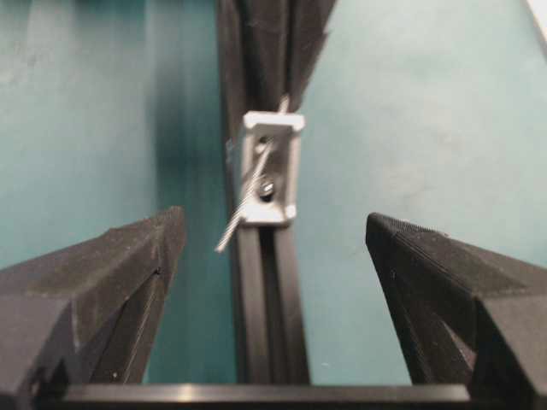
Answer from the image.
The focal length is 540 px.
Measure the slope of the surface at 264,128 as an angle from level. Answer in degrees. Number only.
87
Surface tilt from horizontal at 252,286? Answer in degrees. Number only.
2
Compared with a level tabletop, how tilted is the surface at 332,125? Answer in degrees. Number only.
0
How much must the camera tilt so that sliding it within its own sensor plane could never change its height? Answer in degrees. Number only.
34
